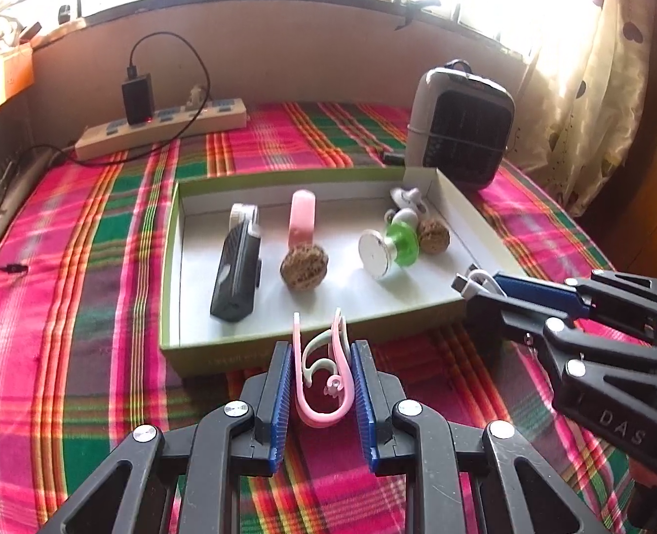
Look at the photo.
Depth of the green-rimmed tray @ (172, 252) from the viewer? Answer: 17.8 cm
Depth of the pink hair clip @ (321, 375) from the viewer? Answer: 12.1 cm
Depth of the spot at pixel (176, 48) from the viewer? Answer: 34.1 cm
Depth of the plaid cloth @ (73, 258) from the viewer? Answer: 18.9 cm
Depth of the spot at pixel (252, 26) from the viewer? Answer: 36.1 cm
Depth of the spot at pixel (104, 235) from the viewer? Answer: 21.2 cm
